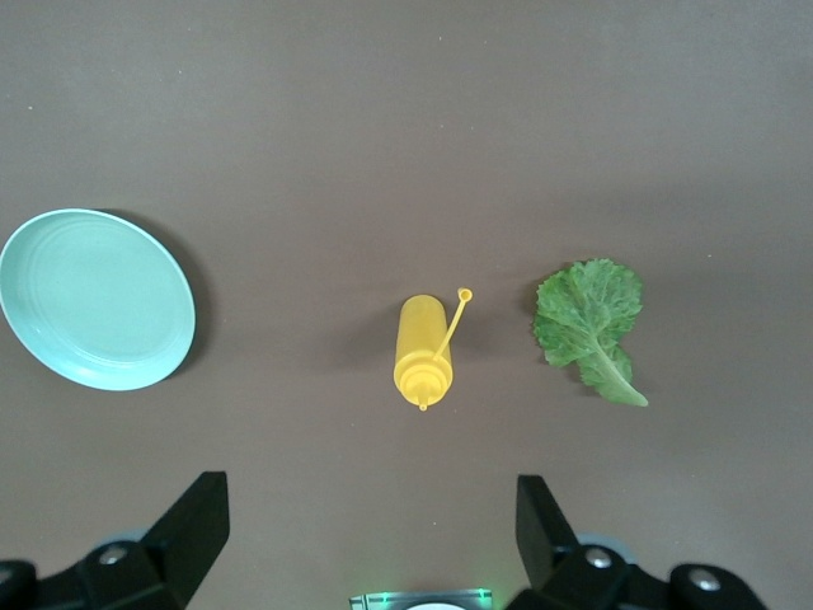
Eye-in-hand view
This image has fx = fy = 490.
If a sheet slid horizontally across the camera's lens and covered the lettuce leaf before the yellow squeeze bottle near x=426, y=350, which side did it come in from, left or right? Right
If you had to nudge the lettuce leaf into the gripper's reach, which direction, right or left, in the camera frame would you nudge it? Left
